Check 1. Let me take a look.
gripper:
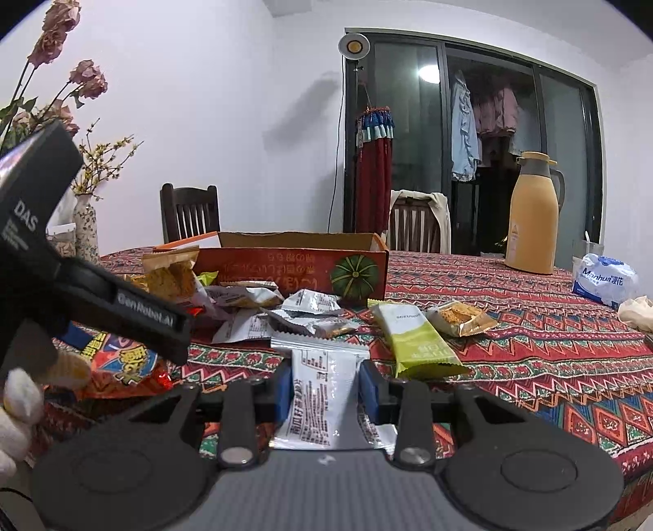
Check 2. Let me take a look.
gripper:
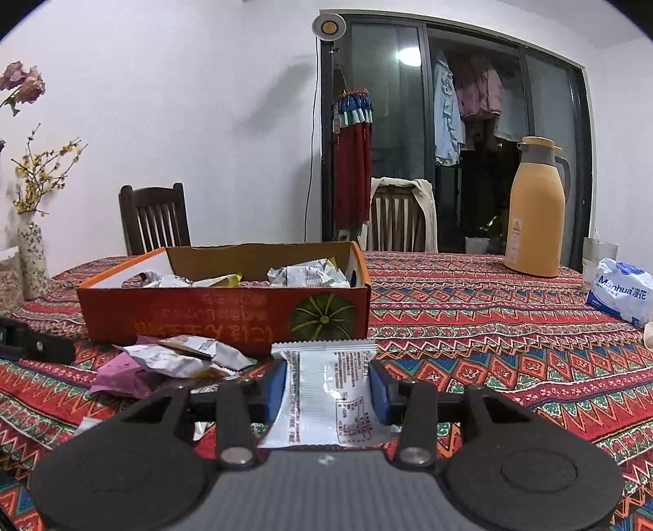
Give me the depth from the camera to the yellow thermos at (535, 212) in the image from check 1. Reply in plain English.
The depth is 60.0 cm.

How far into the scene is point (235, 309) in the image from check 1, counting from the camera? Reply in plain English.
Close to 30.5 cm.

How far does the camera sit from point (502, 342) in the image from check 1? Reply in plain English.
It's about 27.5 cm away.

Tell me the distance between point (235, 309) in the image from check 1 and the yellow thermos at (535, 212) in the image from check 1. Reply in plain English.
roughly 70.9 cm

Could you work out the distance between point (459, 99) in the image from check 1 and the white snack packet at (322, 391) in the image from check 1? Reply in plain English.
Best guess: 300.0 cm.

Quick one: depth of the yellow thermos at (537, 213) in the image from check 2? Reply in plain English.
Depth: 51.6 cm.

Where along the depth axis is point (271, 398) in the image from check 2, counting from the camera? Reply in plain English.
I'd estimate 9.9 cm.

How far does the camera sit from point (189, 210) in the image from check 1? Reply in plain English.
Somewhere near 118.2 cm.

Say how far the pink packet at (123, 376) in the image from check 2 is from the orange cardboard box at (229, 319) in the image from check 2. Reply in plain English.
Roughly 11.0 cm.

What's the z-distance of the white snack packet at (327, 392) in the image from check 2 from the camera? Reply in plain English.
Roughly 13.2 cm.

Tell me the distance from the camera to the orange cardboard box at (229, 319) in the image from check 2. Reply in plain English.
Maybe 26.5 cm.

